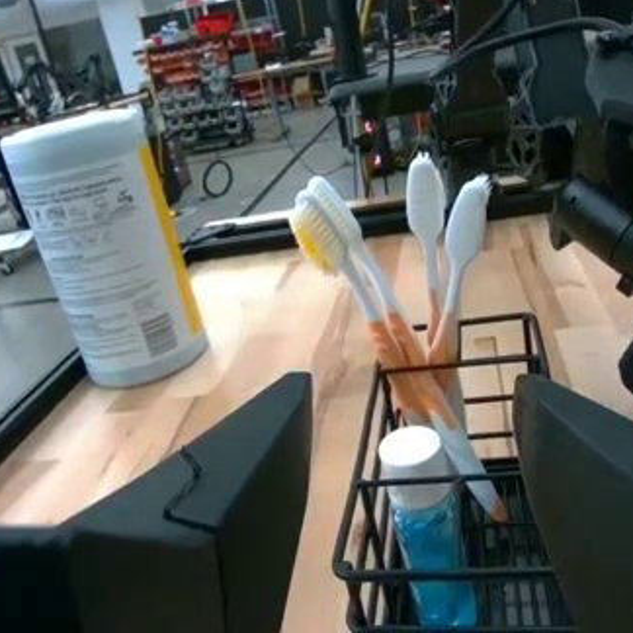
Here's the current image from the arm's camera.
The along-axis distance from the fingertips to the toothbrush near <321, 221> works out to 14.7 cm.
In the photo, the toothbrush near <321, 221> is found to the left of the gripper.
